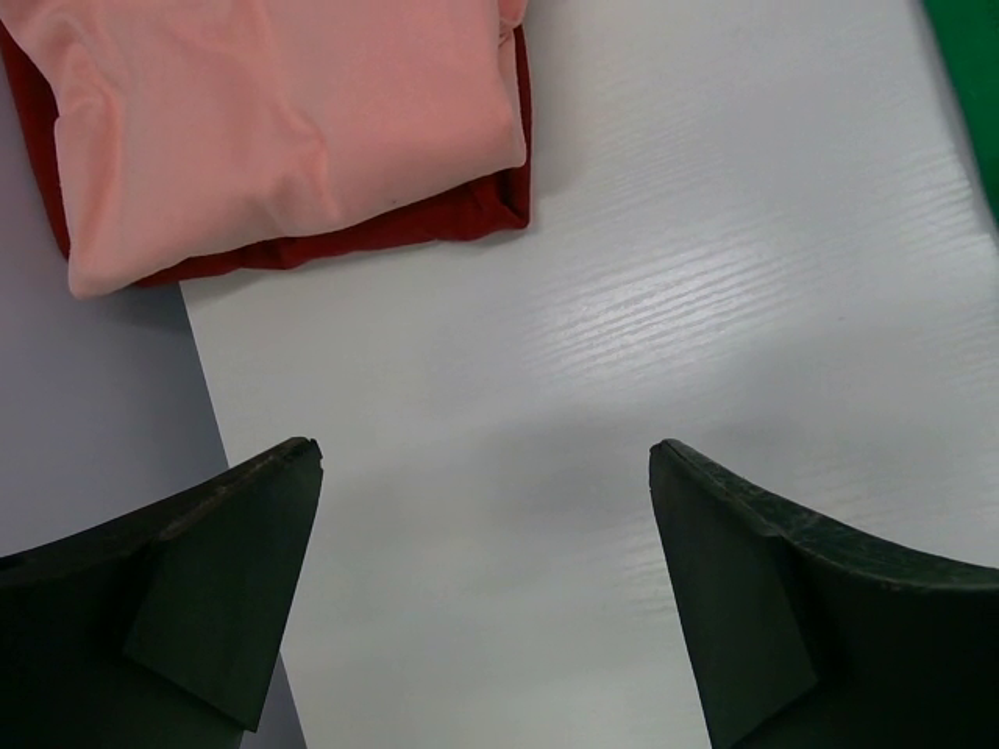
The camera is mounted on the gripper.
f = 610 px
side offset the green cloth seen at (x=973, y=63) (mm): right 149
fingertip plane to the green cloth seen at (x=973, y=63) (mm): 110
